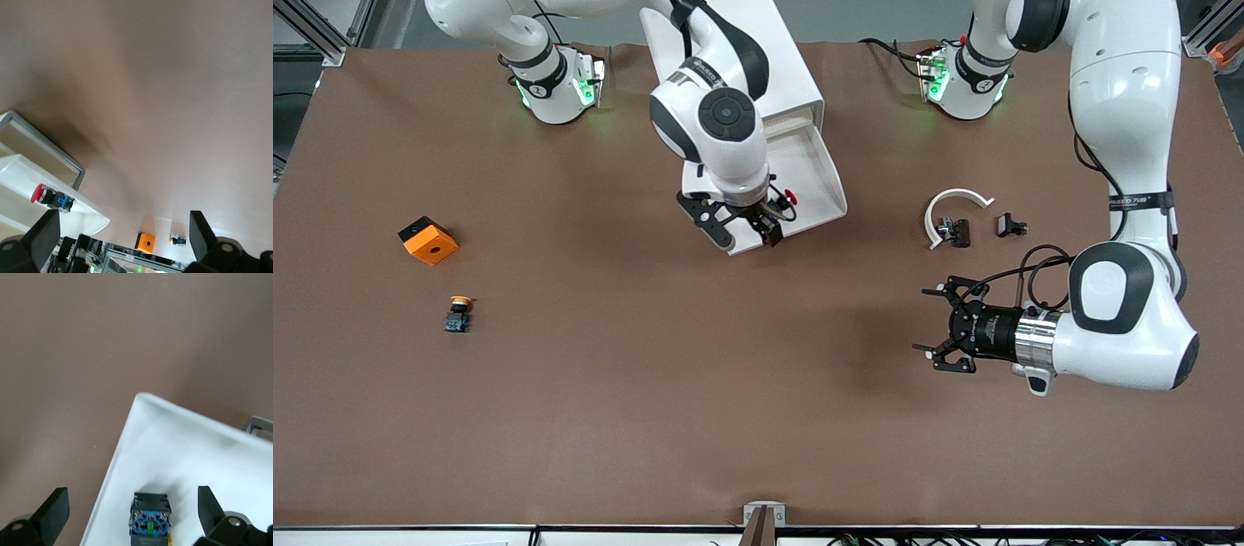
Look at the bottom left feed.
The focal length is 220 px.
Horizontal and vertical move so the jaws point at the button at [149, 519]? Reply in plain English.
The move is 13mm to the right and 37mm down.
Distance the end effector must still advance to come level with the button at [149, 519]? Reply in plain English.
Something like 21mm.
